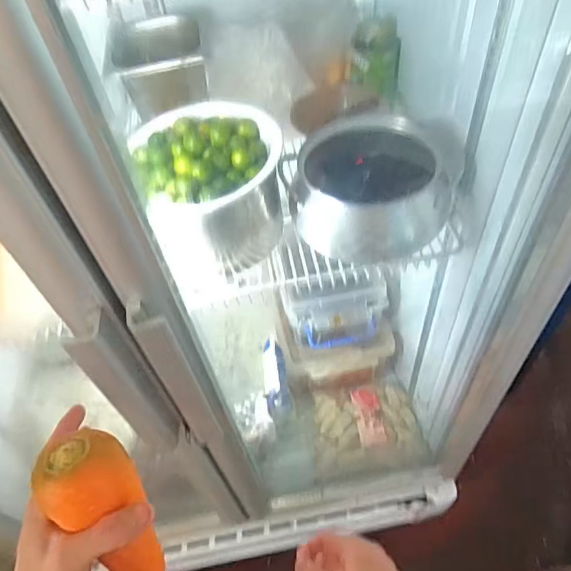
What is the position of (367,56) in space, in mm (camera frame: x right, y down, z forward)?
(128, -357, 745)

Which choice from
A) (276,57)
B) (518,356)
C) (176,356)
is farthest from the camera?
(276,57)

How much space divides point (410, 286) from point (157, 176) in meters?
0.629

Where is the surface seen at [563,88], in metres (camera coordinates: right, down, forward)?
(0.235, -0.167, 0.405)

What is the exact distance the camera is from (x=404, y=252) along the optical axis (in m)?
0.605

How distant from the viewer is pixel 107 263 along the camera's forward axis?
37.7 centimetres

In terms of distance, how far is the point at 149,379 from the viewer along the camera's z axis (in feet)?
1.566

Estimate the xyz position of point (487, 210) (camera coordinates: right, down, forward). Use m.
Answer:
(0.237, -0.089, 0.561)

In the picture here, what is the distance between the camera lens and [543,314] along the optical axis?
555 mm

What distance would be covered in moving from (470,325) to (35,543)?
0.580 m

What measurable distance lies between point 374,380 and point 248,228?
677mm

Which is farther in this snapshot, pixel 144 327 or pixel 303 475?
pixel 303 475

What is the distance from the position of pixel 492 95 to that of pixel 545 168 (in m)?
0.102

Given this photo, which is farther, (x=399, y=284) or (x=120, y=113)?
(x=399, y=284)

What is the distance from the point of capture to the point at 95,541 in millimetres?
316

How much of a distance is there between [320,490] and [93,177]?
2.977 feet

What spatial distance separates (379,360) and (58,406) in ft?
2.300

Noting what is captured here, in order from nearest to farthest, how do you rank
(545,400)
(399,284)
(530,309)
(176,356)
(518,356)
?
(176,356), (530,309), (518,356), (399,284), (545,400)

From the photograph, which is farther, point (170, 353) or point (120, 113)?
point (120, 113)

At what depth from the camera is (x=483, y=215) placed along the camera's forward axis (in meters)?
0.572

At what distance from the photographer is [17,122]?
11.03 inches

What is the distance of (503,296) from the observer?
0.587 m

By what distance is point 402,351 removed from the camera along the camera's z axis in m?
1.089
